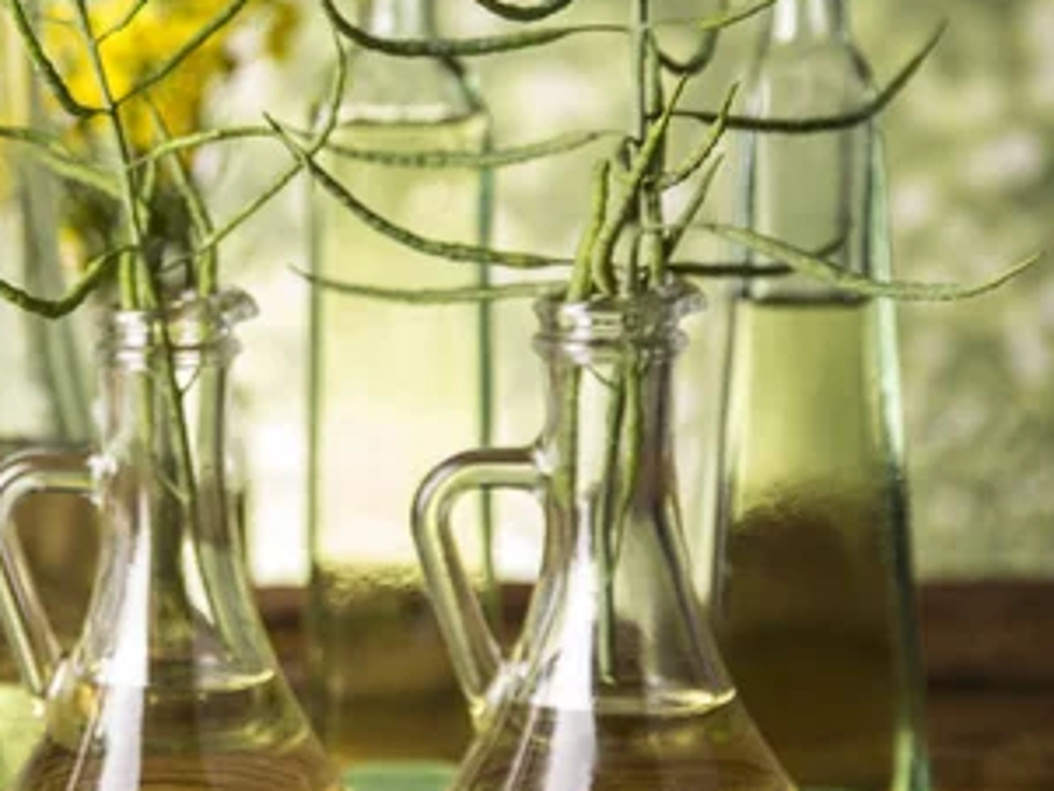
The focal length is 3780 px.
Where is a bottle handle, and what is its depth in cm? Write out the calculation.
Location: (449, 558)
Endpoints: (474, 449), (474, 715)
Span in pixels = 715 - 449 = 266 px
Actual span ≈ 6.2 cm
Depth = focal length · actual span / span in pixels = 3780 · 6.2 / 266 = 88.1 cm
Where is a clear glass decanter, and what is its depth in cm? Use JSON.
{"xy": [821, 425], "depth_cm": 95.4}
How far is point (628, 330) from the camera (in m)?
0.84
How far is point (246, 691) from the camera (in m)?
0.86
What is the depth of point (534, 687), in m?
0.86
